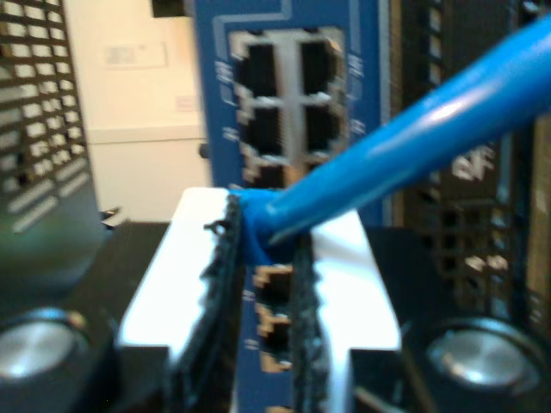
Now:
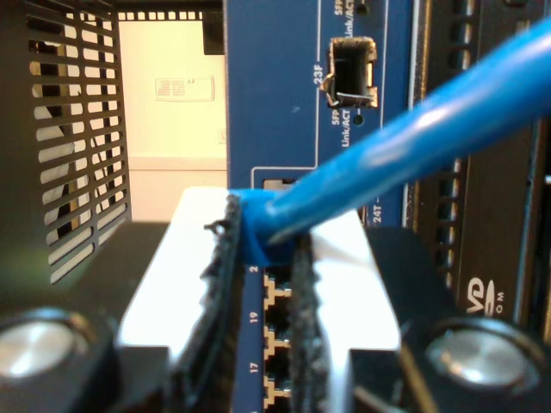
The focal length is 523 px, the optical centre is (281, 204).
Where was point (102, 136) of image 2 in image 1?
[54, 100]
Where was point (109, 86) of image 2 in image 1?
[58, 47]
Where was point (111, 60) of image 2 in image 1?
[58, 20]
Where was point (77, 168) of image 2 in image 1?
[30, 134]
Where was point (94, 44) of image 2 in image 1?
[37, 2]
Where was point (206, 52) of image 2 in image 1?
[154, 15]
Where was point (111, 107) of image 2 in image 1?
[62, 70]
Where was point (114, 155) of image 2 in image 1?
[71, 120]
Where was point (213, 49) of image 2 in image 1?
[162, 11]
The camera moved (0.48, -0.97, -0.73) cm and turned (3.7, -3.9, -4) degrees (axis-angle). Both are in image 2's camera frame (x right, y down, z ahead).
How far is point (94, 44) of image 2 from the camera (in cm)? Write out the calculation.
Match in image 1: (37, 2)
Lens distortion: small
Corrected for the turn = (37, 2) rotated by (-3.7, 3.9, 4) degrees = (97, 30)
Disparity in y = 30 - 44 = -14 px
Pixels from centre = 30 - 204 = -174 px
Depth = (focal length * move down - pixels from centre * move ahead) / disparity = (523 * (-0.97) - (-174) * (-0.73)) / (-14) = (-507.31 - 127.02) / (-14) = -634.33 / (-14) = 45.3 cm
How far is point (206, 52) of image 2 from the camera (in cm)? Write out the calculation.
Match in image 1: (154, 15)
Lens distortion: small
Corrected for the turn = (154, 15) rotated by (-3.7, 3.9, 4) degrees = (205, 48)
Disparity in y = 48 - 52 = -4 px, too small to triangulate
Depth by eye ≈ 264.3 cm
